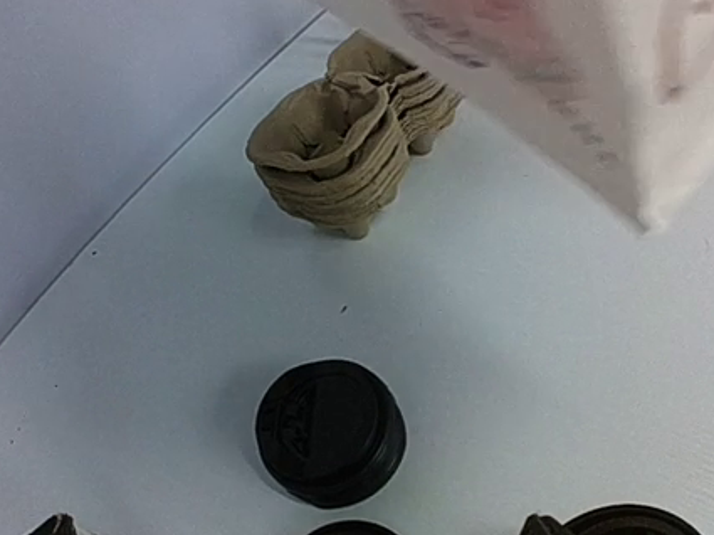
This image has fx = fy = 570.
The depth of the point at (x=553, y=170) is 0.47 metres.
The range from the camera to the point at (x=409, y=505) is 0.33 metres.
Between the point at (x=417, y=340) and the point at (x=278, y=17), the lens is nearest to the point at (x=417, y=340).
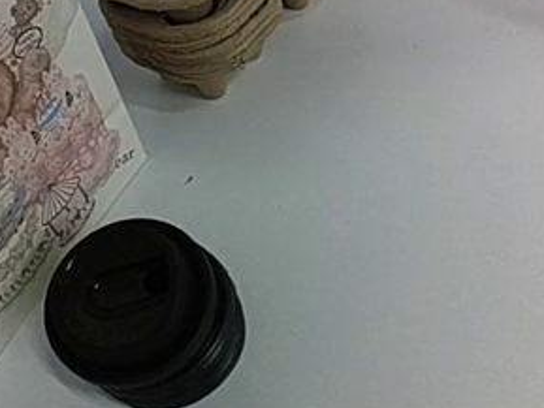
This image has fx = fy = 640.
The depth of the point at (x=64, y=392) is 0.34 metres.
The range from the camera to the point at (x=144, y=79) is 0.46 metres.
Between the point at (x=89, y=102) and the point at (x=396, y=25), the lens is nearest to the point at (x=89, y=102).
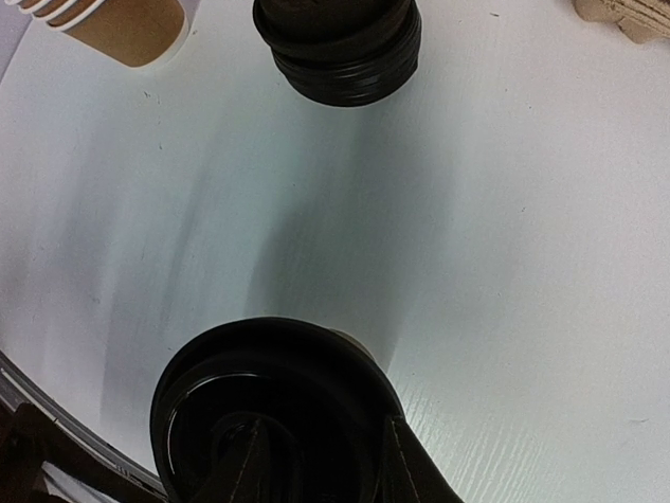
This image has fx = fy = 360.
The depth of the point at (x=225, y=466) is 0.07 metres.
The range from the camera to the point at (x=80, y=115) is 0.25 metres.
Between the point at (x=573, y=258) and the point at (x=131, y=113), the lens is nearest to the point at (x=573, y=258).
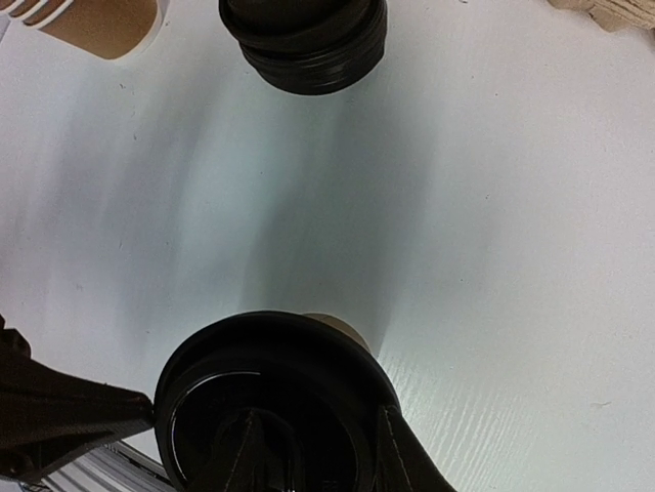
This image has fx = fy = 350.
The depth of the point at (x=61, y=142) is 0.24 metres.
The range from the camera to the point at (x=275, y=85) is 0.20 metres.
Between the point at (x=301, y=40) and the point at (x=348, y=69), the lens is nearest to the point at (x=301, y=40).
